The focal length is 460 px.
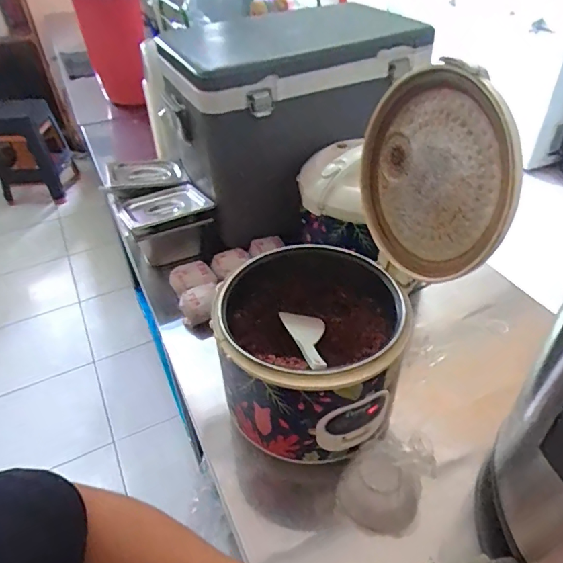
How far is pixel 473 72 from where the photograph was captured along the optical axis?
476 millimetres

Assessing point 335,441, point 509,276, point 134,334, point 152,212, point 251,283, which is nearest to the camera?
point 335,441

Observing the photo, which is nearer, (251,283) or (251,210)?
(251,283)

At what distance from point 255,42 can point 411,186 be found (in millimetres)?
640

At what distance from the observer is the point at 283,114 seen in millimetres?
871

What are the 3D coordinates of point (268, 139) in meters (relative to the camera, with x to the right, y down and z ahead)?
(-0.026, -0.280, 0.915)

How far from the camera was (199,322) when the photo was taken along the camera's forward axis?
846 millimetres

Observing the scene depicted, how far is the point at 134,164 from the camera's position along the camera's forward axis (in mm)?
1102

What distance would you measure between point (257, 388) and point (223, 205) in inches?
22.16

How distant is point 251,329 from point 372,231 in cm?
23.1

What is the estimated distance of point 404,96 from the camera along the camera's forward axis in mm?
578

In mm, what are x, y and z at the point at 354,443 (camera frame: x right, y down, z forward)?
(95, 210, 604)

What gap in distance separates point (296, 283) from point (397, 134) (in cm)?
25.2

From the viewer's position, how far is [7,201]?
2556mm

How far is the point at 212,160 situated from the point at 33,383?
1.436 m

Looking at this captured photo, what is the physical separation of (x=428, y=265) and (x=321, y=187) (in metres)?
0.258

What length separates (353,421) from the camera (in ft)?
1.878

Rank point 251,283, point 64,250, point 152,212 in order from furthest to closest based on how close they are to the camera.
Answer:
point 64,250
point 152,212
point 251,283

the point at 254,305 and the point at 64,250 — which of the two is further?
the point at 64,250

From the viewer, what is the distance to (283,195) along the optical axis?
1.052 meters

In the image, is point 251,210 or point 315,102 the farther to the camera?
point 251,210

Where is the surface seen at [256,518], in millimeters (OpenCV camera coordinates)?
(-62, 583, 1140)

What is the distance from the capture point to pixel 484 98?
18.78 inches
